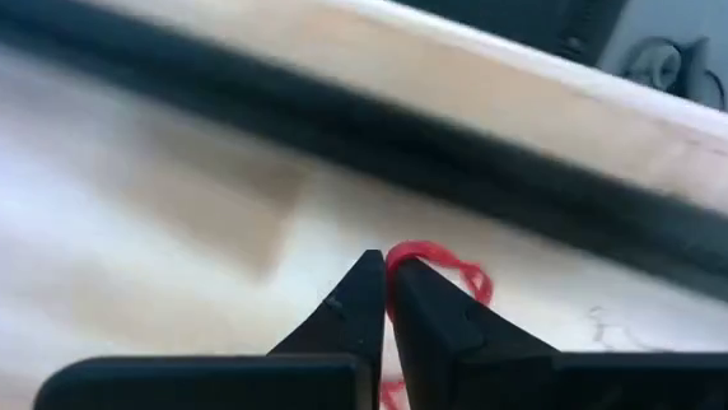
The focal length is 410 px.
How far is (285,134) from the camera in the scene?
0.107 metres

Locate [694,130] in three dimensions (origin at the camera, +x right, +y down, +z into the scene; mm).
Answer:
(86, -19, 108)

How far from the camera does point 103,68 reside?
107 mm

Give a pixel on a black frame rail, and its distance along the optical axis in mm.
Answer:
(331, 120), 103 mm

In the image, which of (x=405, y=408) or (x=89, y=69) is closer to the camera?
(x=89, y=69)

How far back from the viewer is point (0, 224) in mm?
144

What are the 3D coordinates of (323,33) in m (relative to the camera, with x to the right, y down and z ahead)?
(-0.011, -0.046, 0.111)

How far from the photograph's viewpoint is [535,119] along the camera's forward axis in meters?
0.111

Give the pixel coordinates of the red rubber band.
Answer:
(393, 257)

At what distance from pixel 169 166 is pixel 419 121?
0.266 feet

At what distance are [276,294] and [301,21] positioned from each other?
8.5 cm

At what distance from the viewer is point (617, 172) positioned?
0.111 m

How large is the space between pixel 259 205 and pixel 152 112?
44mm

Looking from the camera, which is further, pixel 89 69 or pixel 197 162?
pixel 197 162

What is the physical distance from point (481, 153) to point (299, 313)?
3.13 inches

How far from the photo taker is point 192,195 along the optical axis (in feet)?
0.433

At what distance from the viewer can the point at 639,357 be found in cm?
3.7

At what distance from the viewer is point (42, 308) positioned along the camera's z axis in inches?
5.99

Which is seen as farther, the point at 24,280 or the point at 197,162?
the point at 24,280
